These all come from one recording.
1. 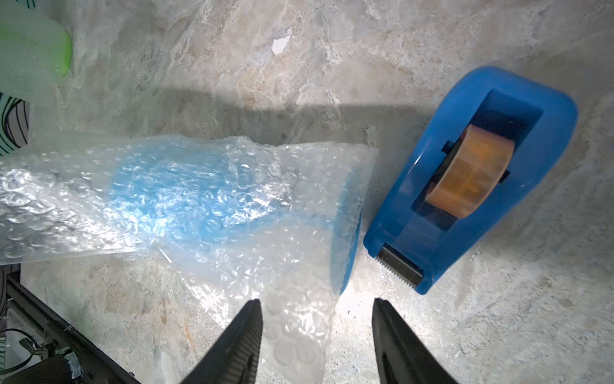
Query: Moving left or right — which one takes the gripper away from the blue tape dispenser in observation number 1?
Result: left
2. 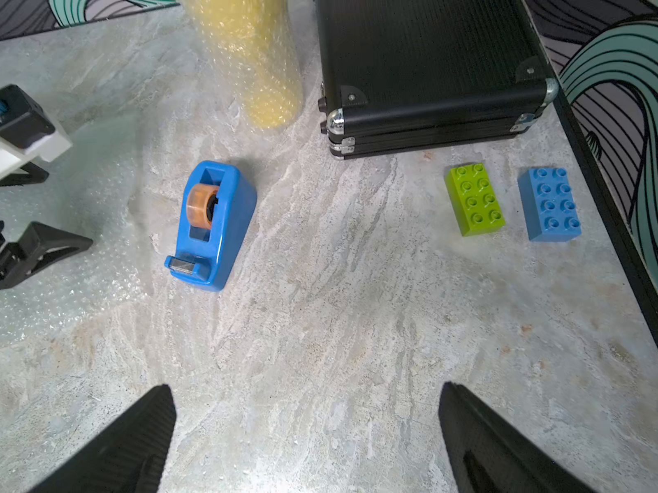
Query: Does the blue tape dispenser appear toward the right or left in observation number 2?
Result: left
